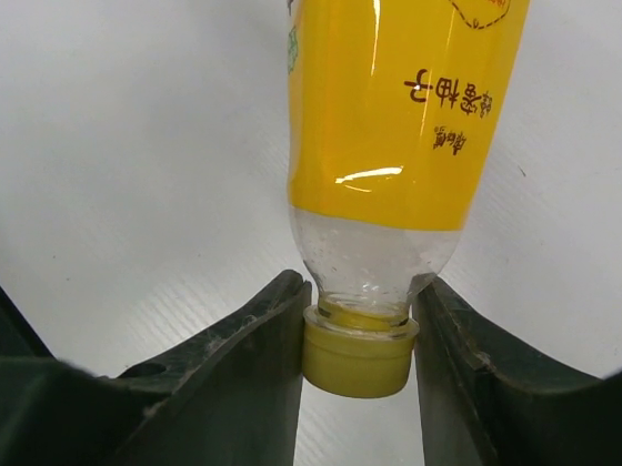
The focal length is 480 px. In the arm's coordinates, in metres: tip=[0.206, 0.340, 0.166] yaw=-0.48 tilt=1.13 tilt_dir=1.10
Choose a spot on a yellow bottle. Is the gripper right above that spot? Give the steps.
Yellow bottle: pixel (405, 29)
Going straight down, the gripper lands at: (360, 285)
Gap right in the picture ≈ 0.011 m
Gap up in the picture ≈ 0.052 m
Picture right, in the arm's axes = (cos(yaw), sin(yaw)) = (cos(-0.48), sin(-0.48)) = (0.887, -0.462)
Picture up, in the arm's axes = (-sin(yaw), cos(yaw)) = (0.462, 0.887)
Move = gap right × picture right + gap up × picture up = 0.011 × (0.887, -0.462) + 0.052 × (0.462, 0.887) = (0.034, 0.041) m
New position = tip + move = (0.206, 0.340) + (0.034, 0.041) = (0.240, 0.381) m
Length of the move = √(0.034² + 0.041²) = 0.053 m
Lined up (within 0.02 m)? 0.053 ≥ 0.02, so no
